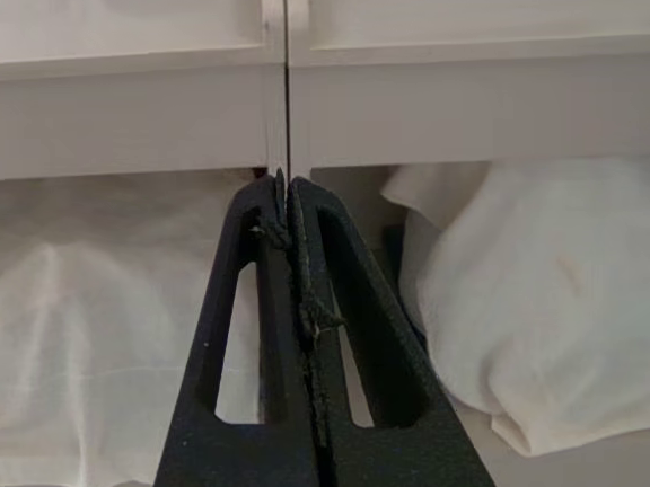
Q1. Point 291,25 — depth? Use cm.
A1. Roughly 48.8 cm.

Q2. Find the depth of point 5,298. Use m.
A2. Roughly 0.751 m.

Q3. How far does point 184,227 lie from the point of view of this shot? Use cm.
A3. Roughly 79.8 cm.

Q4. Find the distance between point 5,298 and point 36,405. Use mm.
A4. Roughly 129 mm.

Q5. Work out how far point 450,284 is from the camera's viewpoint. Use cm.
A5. Roughly 78.5 cm.

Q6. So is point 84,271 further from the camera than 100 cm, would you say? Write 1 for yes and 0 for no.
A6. 0

